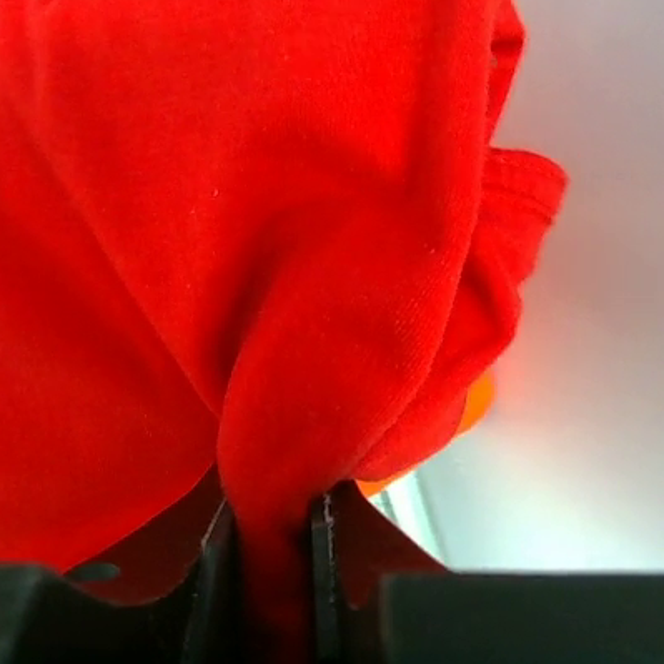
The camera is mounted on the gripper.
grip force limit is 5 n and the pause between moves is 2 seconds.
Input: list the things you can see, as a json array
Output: ["red cloth", "dark gripper jaws", "orange object partly hidden", "pale grey surface"]
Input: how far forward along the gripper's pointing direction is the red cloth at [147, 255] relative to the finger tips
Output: The along-axis distance from the fingertips to the red cloth at [147, 255] works out to 0.024m.
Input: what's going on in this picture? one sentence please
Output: a close-up from a gripper camera shows bright red fabric bunched between dark gripper jaws, with a pale surface and a bit of something orange behind it.
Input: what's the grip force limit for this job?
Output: 5 n
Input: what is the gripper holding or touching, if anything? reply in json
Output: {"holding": "red cloth"}
